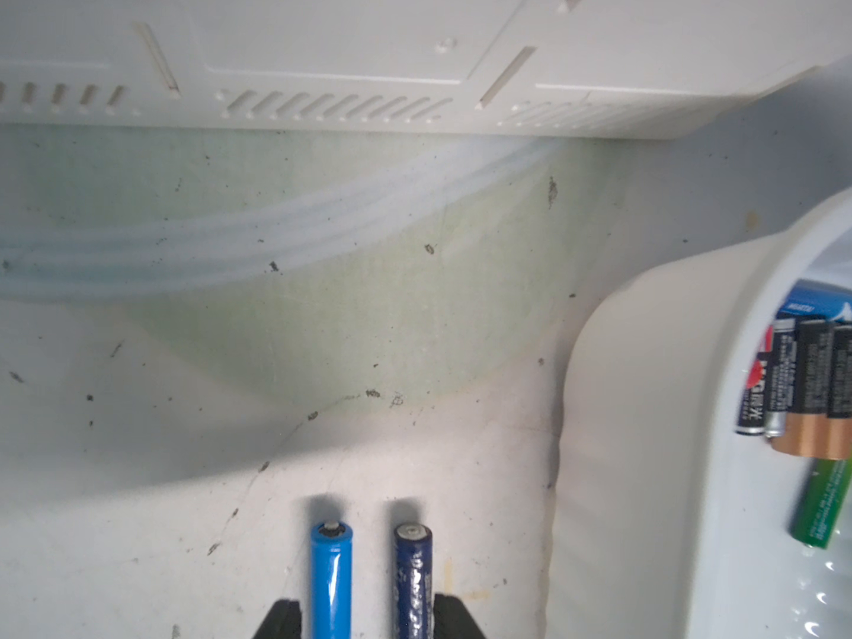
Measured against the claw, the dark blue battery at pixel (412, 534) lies right.
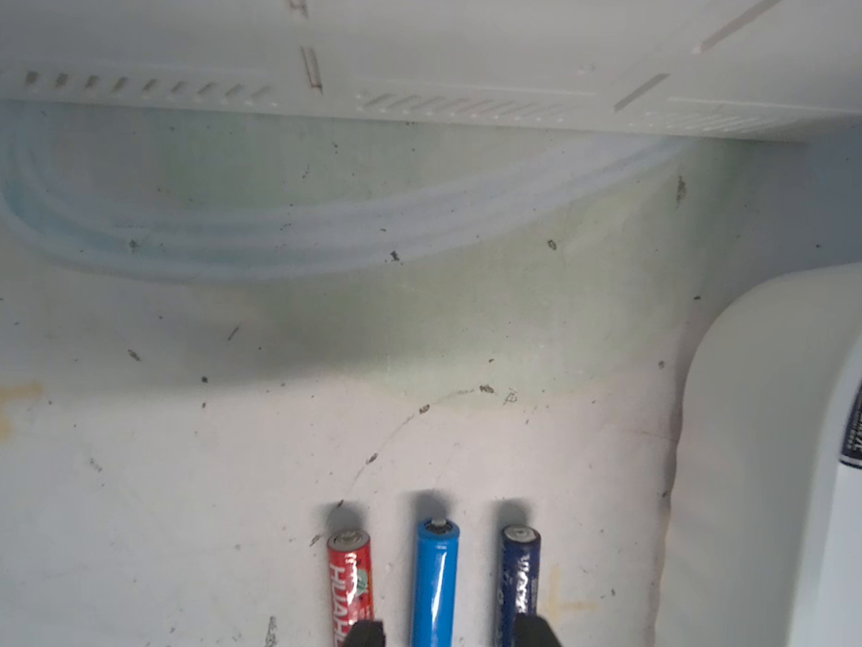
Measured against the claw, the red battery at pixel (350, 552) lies left.
